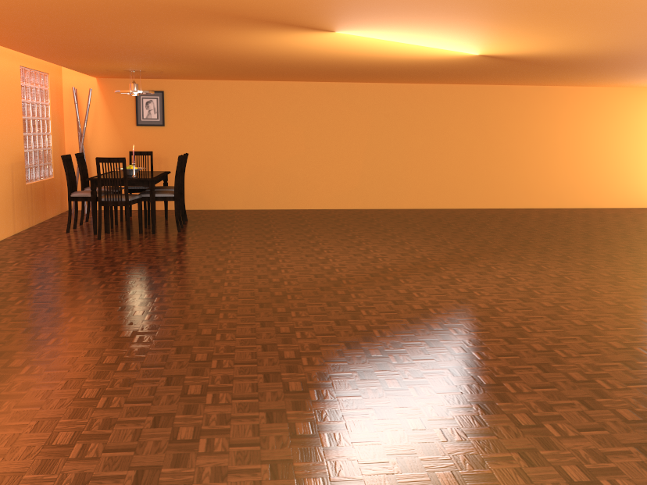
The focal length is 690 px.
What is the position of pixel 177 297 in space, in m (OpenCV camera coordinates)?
(-0.94, 0.36, 4.48)

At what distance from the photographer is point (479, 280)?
5.05 meters

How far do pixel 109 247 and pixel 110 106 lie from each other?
3330 mm

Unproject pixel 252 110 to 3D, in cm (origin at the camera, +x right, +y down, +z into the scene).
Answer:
(-95, -176, 918)

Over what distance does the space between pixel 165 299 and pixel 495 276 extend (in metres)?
2.43

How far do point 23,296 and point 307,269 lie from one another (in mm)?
2023

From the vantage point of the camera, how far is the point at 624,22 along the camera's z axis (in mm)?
3965

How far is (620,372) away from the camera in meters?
3.15

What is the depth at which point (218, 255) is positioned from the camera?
5966 mm

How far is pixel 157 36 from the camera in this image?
15.7ft

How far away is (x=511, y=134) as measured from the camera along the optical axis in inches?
378

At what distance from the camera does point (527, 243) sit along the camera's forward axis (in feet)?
22.1

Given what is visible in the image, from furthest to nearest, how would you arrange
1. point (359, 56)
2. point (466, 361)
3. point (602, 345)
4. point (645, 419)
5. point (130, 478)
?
point (359, 56)
point (602, 345)
point (466, 361)
point (645, 419)
point (130, 478)

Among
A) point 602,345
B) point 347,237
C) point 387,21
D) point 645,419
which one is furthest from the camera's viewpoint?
point 347,237

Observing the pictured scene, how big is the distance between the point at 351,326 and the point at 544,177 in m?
6.76

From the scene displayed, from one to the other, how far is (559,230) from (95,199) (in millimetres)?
4945

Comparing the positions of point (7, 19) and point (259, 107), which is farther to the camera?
point (259, 107)

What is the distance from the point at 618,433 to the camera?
2512 millimetres

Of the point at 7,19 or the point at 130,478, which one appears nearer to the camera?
the point at 130,478

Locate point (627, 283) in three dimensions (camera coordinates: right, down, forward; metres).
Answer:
(2.19, 0.30, 4.98)

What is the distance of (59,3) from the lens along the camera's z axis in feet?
11.7

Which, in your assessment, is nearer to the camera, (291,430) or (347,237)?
(291,430)

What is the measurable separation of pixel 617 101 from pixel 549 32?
5973 mm
